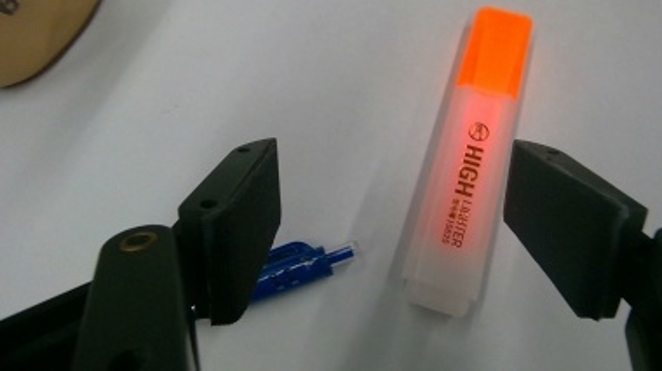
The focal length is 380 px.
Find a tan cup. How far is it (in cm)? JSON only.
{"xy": [40, 6], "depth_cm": 15.0}
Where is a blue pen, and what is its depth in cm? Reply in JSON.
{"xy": [300, 267], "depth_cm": 13.0}
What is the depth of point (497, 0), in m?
0.176
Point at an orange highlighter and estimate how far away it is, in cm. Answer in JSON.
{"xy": [471, 169], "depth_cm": 13.7}
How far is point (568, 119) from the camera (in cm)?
15.6
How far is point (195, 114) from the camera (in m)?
0.159
